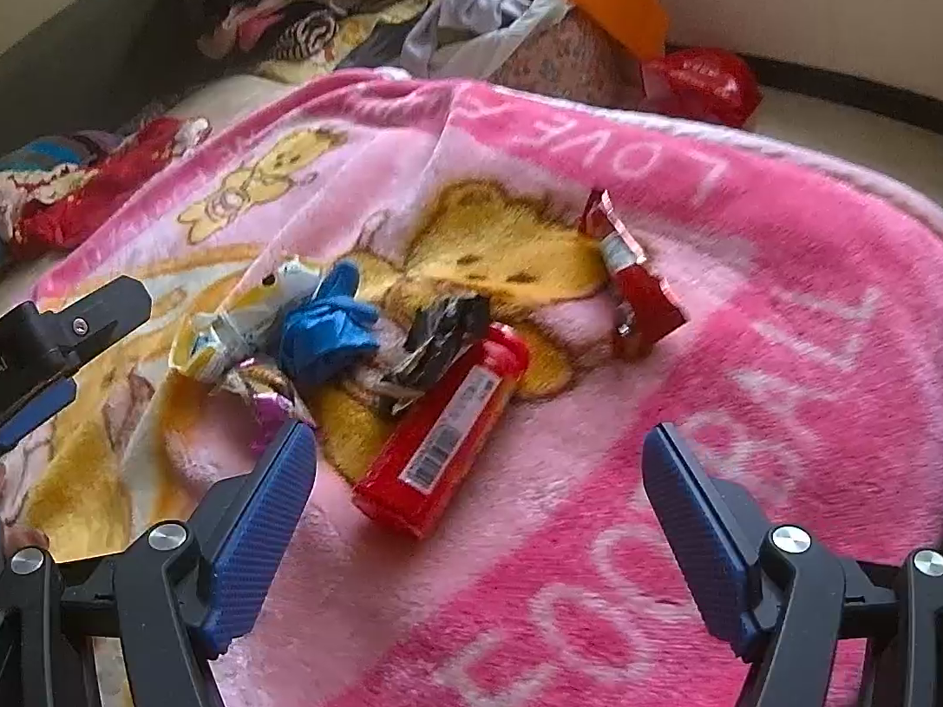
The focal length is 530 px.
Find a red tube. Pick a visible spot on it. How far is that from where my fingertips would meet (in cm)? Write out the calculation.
Where the fingertips would meet: at (485, 441), depth ≈ 12.9 cm
Red tube: at (449, 432), depth ≈ 19.1 cm
Ahead = object depth - fingertip depth = 19.1 - 12.9 = 6.2 cm
Right of the fingertips ≈ -1.2 cm
Down from the fingertips ≈ 1.4 cm
Distance = sqrt(ahead^2 + right^2 + down^2) = sqrt(6.2^2 + (-1.2)^2 + 1.4^2) = 6.5 cm
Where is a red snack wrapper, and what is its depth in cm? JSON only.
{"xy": [627, 276], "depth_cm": 22.8}
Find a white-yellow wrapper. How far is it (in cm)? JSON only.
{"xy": [224, 337], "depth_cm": 27.5}
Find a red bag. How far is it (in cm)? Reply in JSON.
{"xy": [701, 85], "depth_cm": 122.2}
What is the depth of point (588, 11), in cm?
124.4
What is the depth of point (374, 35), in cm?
150.2
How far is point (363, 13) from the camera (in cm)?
150.1
